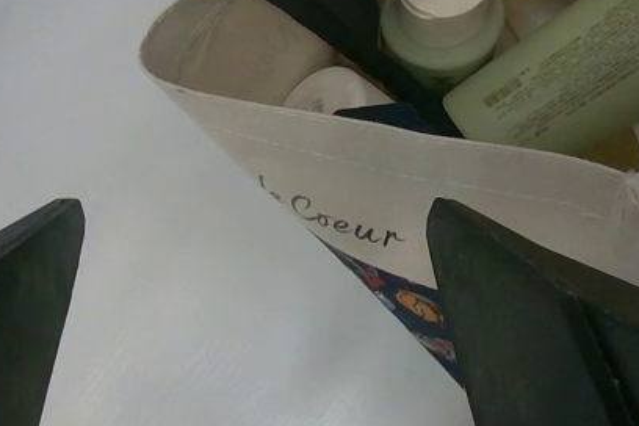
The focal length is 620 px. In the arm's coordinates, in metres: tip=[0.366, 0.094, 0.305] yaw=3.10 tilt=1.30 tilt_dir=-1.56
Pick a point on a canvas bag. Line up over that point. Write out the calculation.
Canvas bag: at (505, 198)
Spot straight below the gripper: (350, 337)
Error right in the picture ≈ 0.071 m
Error up in the picture ≈ 0.020 m
Picture right, in the arm's axes = (cos(yaw), sin(yaw)) = (cos(3.10), sin(3.10)) = (-0.999, 0.042)
Picture up, in the arm's axes = (-sin(yaw), cos(yaw)) = (-0.042, -0.999)
Move = error right × picture right + error up × picture up = 0.071 × (-0.999, 0.042) + 0.020 × (-0.042, -0.999) = (-0.072, -0.017) m
Target = tip + move = (0.366, 0.094) + (-0.072, -0.017) = (0.294, 0.077) m
Length of the move = √((-0.072)² + (-0.017)²) = 0.074 m
Lined up already (within 0.02 m)? 0.074 ≥ 0.02, so no
